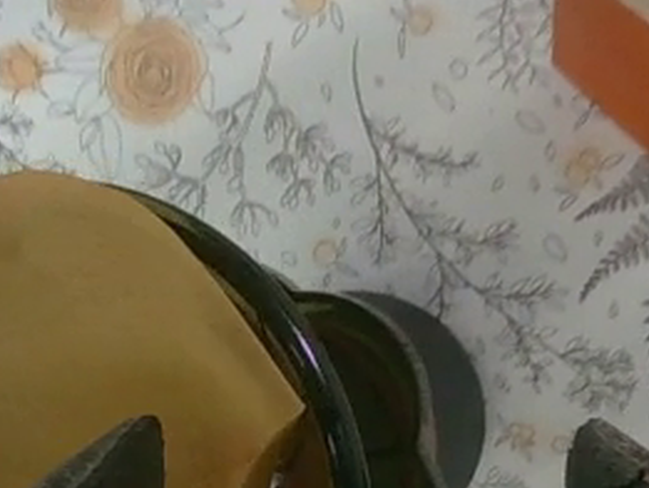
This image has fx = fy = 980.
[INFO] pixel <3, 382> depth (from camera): 154 millimetres
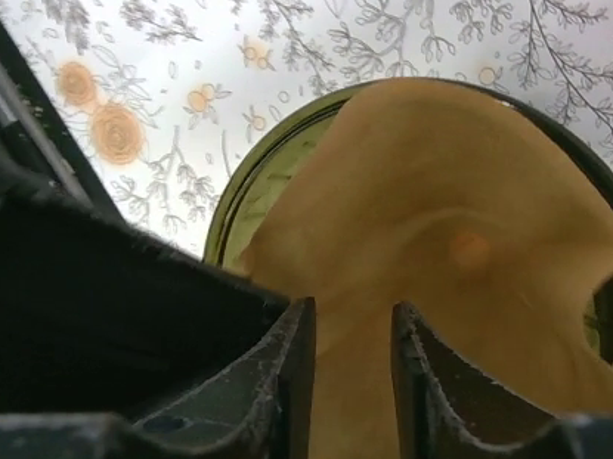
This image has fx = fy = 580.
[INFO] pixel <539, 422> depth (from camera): 71 millimetres
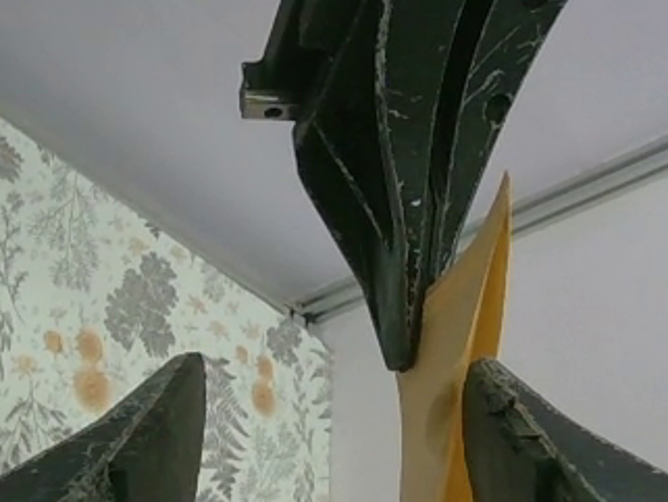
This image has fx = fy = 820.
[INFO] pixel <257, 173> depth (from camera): 913 millimetres
